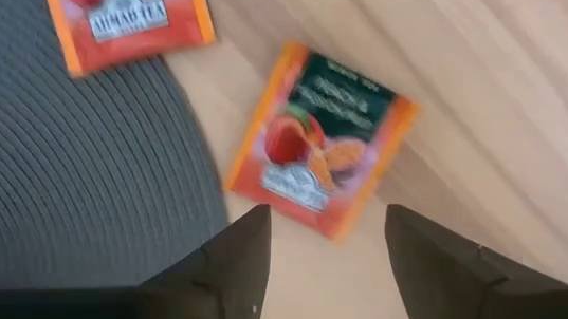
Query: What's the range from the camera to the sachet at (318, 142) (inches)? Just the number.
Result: 6.1
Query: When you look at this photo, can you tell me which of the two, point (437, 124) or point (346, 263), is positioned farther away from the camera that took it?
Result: point (346, 263)
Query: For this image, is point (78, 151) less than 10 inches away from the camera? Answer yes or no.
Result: Yes.
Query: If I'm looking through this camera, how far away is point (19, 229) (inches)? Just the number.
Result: 7.5
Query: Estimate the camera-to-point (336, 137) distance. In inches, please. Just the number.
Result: 6.0
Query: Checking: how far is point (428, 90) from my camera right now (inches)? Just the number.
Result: 5.8
